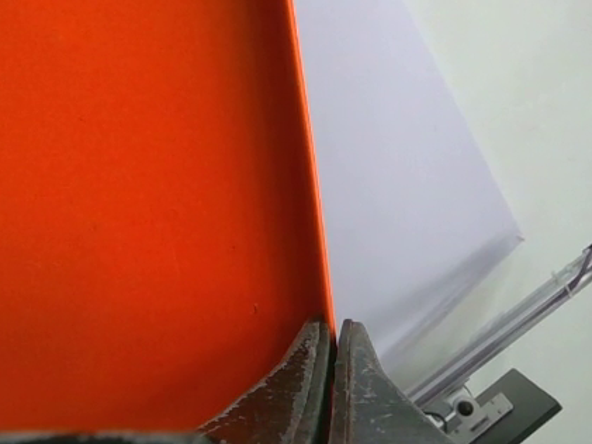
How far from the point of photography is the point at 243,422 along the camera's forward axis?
0.271ft

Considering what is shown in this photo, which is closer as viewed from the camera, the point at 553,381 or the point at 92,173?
the point at 92,173

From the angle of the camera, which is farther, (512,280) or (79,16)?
(512,280)

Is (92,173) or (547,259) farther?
(547,259)

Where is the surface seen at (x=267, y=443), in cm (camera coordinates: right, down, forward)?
(-0.3, 2.7, 7.4)

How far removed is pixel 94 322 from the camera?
0.150m

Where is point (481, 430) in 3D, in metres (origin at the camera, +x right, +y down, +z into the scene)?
(0.266, 0.299, 0.828)

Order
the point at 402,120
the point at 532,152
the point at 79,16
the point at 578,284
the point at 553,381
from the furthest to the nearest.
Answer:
1. the point at 553,381
2. the point at 532,152
3. the point at 578,284
4. the point at 402,120
5. the point at 79,16

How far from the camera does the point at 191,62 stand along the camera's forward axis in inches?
5.35

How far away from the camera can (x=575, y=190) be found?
98.5 centimetres

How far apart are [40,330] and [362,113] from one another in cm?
67.5

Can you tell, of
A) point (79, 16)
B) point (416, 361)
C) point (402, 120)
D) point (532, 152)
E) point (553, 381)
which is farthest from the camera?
point (553, 381)

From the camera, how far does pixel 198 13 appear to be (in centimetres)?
13.4

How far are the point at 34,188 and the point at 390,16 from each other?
2.242 ft

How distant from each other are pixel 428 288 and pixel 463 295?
0.078 metres

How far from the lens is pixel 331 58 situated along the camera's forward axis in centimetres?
74.8

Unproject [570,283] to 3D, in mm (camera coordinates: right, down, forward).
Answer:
(412, 91, 866)

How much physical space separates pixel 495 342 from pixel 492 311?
0.174 m

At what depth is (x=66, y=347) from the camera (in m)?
0.152

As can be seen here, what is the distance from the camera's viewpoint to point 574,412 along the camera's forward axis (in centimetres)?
128.2

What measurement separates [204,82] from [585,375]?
1335mm

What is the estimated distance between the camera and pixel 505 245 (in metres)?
0.976

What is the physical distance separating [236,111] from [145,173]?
2.5 cm
